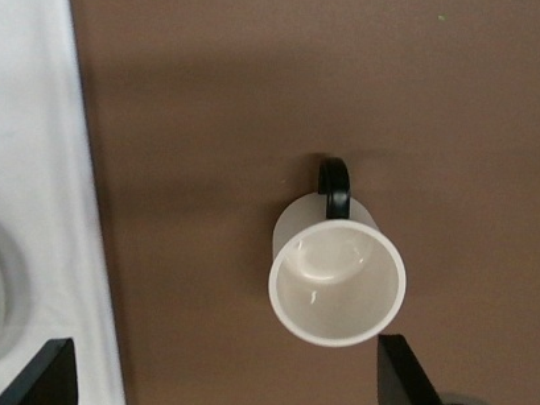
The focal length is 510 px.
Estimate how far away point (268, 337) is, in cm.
46.0
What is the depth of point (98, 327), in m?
0.461
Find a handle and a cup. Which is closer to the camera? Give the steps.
Handle: at (334, 184), depth ≈ 36.3 cm
Cup: at (338, 276), depth ≈ 44.1 cm
Depths: 36.3 < 44.1
Closer: handle
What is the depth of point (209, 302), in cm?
45.3
